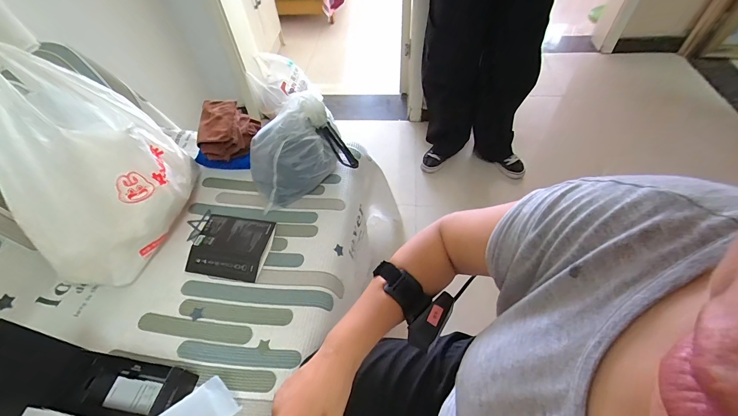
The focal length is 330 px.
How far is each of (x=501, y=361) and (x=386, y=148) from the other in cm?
172.5

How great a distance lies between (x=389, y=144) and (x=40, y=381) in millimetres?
1665

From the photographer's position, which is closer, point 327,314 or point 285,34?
point 327,314

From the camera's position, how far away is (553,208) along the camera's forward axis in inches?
10.78

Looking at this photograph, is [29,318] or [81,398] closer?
[81,398]

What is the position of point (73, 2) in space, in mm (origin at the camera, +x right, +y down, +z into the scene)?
(-1259, -878, 1405)

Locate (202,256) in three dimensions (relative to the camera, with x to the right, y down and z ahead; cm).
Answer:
(-39.4, 11.4, 78.0)

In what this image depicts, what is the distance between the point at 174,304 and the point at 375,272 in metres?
0.56

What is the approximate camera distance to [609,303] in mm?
215

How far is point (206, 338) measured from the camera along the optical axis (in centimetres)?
68.2

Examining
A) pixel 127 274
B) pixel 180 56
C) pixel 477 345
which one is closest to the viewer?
pixel 477 345

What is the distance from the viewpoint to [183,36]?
1.46 meters

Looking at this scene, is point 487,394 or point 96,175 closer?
point 487,394

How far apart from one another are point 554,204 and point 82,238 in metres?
0.84

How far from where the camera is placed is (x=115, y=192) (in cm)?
69.4

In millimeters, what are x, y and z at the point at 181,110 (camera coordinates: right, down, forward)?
(-977, -510, 1719)

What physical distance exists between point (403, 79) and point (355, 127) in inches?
14.89

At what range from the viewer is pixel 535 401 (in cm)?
24.5

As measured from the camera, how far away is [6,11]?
2.471 ft

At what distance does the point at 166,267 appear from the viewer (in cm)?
80.1

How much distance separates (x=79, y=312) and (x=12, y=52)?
1.759ft

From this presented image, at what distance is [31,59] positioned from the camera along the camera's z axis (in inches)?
24.49

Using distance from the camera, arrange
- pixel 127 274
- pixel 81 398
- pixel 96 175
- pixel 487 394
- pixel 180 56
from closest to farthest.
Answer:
pixel 487 394 < pixel 81 398 < pixel 96 175 < pixel 127 274 < pixel 180 56
